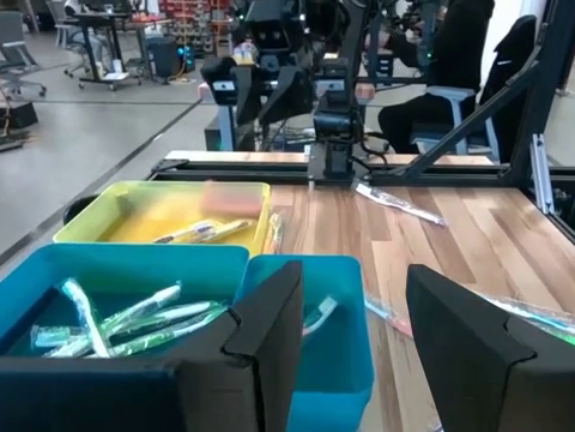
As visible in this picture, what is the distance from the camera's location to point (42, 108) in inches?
188.17

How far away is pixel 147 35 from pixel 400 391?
19.447 ft

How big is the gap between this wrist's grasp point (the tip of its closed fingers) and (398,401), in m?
0.305

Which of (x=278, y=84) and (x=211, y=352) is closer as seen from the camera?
(x=211, y=352)

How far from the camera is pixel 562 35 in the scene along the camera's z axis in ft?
1.973

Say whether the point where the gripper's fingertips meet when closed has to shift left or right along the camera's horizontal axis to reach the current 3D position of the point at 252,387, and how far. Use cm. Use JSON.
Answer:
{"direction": "left", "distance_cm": 2.5}

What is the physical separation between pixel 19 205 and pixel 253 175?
2.537m

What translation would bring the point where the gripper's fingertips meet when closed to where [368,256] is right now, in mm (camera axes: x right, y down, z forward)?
(100, 39, 457)

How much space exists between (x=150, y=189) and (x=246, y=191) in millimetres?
164

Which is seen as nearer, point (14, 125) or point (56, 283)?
point (56, 283)

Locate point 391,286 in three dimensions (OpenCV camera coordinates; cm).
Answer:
(13.8, 9.3, 50.3)

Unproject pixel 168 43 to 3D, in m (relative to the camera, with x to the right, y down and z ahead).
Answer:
(-1.603, -2.332, 5.419)

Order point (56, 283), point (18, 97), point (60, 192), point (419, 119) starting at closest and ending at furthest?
1. point (56, 283)
2. point (419, 119)
3. point (60, 192)
4. point (18, 97)

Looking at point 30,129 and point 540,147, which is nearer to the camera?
point 540,147

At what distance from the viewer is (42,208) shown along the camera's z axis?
8.727ft

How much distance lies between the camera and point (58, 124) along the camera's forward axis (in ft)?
14.013

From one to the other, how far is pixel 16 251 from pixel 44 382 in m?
2.628

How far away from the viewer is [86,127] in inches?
164.75

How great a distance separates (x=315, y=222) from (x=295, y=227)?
37 mm

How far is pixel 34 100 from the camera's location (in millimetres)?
5066

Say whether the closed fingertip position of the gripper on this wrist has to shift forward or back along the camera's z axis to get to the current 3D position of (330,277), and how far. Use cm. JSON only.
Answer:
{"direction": "forward", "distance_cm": 35.1}

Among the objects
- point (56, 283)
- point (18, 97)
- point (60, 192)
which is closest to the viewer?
point (56, 283)

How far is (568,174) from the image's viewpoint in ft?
2.398

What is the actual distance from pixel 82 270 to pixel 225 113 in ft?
4.396

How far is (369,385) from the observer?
1.017ft

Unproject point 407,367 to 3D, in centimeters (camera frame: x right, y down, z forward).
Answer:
(12.5, 15.7, 39.0)

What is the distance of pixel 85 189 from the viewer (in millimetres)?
2855
